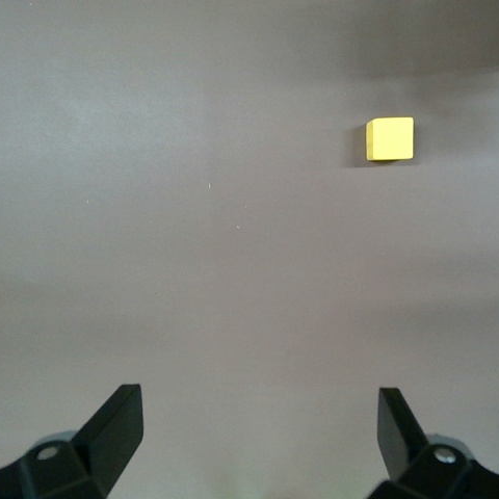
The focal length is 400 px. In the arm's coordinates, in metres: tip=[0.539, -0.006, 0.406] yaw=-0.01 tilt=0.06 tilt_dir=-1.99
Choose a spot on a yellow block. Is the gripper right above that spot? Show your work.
Yellow block: pixel (388, 134)
Spot straight below the gripper: (286, 244)
Error right in the image ≈ 0.127 m
Error up in the image ≈ 0.141 m
Image right, in the arm's axes = (cos(yaw), sin(yaw)) = (cos(-0.01), sin(-0.01)) = (1.000, -0.010)
Image up, in the arm's axes = (-sin(yaw), cos(yaw)) = (0.010, 1.000)
Move = error right × image right + error up × image up = 0.127 × (1.000, -0.010) + 0.141 × (0.010, 1.000) = (0.128, 0.140) m
New position = tip + move = (0.539, -0.006) + (0.128, 0.140) = (0.667, 0.134) m
Distance to move = √(0.128² + 0.140²) = 0.190 m
Lined up (within 0.02 m)? 0.190 ≥ 0.02, so no
